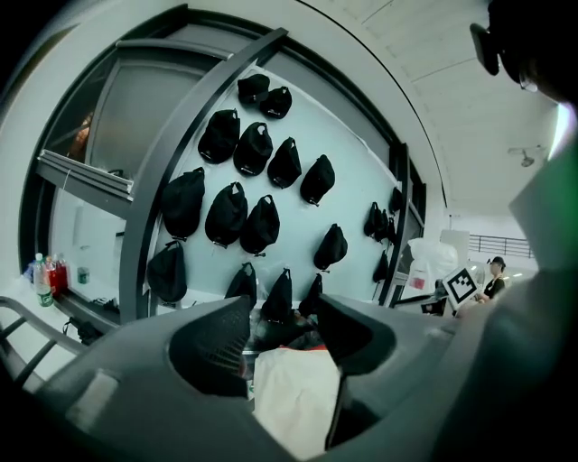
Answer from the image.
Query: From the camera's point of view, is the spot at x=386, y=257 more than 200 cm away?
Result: No.
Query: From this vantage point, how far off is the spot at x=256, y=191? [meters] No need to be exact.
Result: 0.59 m.
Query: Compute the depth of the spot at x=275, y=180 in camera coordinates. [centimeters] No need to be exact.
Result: 60 cm.
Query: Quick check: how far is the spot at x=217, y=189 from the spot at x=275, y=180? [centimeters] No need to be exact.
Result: 25 cm.
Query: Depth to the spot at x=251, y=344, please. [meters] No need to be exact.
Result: 0.64 m.
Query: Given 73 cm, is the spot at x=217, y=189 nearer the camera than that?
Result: Yes.
